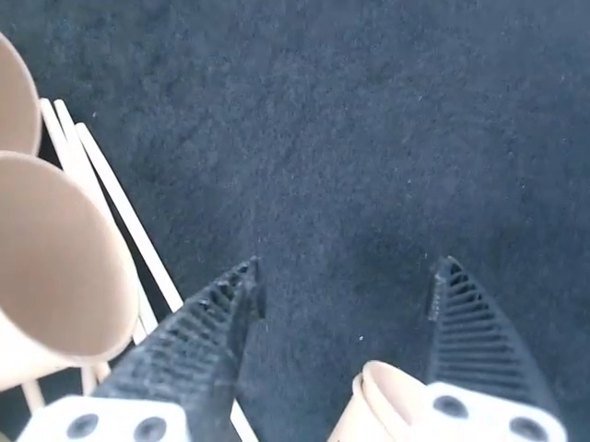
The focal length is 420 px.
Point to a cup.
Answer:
[46, 267]

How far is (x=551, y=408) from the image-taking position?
0.078 m

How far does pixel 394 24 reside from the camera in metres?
0.194

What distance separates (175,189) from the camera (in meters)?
0.188

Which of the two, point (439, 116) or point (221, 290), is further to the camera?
point (439, 116)

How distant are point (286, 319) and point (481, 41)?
0.507ft

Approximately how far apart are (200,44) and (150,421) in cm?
16.7

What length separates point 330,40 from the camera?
193 mm

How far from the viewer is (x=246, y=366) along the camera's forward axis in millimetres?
182

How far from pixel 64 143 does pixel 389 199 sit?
0.480ft

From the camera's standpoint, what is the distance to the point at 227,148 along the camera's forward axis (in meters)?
0.190

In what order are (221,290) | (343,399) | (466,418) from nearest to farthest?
(466,418), (221,290), (343,399)

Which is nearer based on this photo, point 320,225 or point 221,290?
point 221,290

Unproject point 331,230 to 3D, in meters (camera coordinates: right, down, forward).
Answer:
(0.019, 0.007, 0.186)

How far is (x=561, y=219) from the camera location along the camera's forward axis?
0.610 feet

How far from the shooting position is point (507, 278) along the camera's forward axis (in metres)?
0.184

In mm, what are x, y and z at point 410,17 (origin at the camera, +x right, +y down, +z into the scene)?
(56, -92, 194)

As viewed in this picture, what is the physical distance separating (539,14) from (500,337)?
0.171 metres
